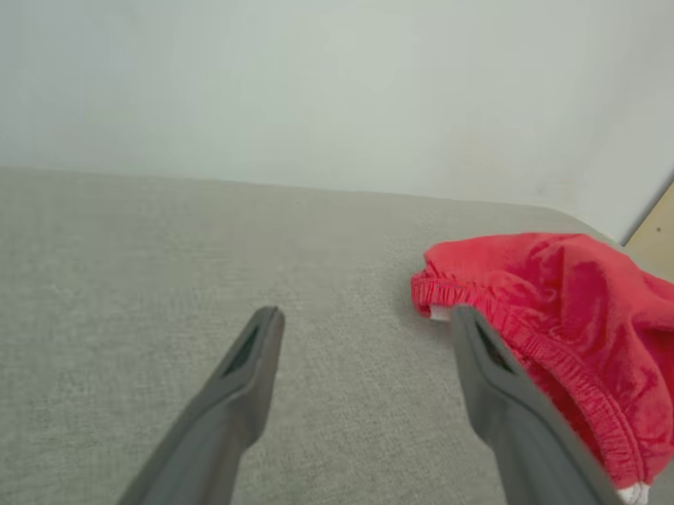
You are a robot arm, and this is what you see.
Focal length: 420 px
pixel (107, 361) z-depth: 18.1 centimetres.
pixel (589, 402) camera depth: 18.5 centimetres.
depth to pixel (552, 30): 75.8 centimetres.
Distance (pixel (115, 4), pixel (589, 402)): 60.2 centimetres.
